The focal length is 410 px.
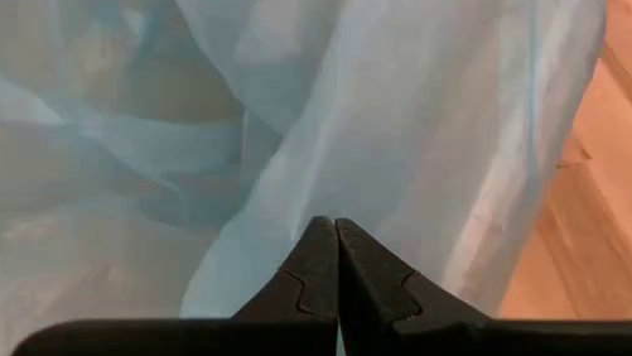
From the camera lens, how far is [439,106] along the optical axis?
4.64 inches

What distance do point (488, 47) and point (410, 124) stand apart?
0.04m

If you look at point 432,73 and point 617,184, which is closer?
point 432,73

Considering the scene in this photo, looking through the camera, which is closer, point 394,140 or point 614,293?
point 394,140

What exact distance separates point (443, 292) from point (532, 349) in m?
0.03

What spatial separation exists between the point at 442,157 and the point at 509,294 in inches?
9.72

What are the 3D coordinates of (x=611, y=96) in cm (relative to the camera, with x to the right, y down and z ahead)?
(24.7, -6.8, 34.5)

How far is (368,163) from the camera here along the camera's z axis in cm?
11.3

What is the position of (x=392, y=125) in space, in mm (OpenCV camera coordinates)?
(21, -15, 115)

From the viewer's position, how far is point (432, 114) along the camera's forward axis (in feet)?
0.39

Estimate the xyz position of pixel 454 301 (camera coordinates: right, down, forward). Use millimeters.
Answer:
(22, 19, 64)

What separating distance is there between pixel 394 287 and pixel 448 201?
0.05 metres

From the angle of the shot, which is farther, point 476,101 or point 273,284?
point 476,101

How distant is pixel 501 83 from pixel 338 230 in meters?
0.07

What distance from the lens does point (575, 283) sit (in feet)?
0.98

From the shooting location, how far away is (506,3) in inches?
4.94

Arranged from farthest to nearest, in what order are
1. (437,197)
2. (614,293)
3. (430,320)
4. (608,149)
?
(608,149) > (614,293) > (437,197) > (430,320)

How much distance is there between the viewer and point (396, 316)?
0.200 ft

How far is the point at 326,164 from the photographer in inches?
4.42

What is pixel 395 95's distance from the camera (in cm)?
11.6

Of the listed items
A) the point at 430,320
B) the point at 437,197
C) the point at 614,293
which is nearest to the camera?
the point at 430,320

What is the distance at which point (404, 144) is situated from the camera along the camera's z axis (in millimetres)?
115

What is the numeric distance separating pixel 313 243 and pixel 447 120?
0.06 m
